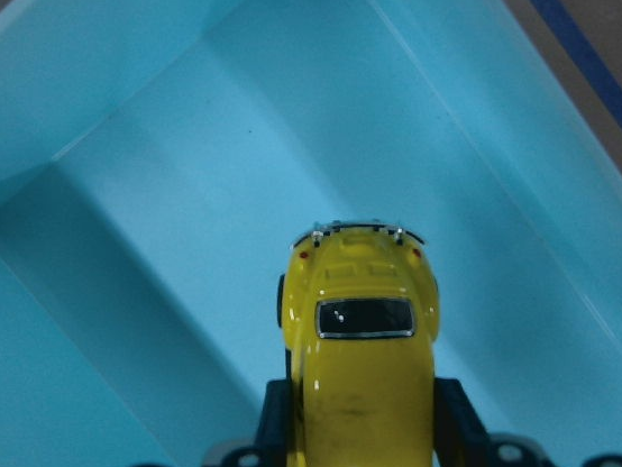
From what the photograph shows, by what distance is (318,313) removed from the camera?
14.3 cm

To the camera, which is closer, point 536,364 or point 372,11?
point 372,11

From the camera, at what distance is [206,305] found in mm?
264

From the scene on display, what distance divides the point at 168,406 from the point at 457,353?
0.15m

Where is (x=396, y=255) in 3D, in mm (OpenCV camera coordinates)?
(26, 7, 157)

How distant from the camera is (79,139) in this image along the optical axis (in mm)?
252

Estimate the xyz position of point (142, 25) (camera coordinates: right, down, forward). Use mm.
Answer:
(-64, -79, 196)

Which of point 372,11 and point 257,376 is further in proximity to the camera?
point 257,376

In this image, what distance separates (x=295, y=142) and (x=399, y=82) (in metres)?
0.06

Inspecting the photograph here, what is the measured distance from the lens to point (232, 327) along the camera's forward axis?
0.27 metres

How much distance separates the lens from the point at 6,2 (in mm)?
258

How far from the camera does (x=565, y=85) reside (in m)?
0.23

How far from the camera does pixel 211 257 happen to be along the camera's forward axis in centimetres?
25.9

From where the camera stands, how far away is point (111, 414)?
26.9cm

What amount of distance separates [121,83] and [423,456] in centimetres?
19.0

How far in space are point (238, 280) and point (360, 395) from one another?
5.22 inches

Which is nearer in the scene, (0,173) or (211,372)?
(0,173)

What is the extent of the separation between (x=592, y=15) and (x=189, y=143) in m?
0.19

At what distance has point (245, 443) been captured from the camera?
122 mm

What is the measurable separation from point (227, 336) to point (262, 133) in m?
0.10

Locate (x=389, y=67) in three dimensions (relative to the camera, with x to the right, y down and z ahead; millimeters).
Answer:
(36, -76, 235)
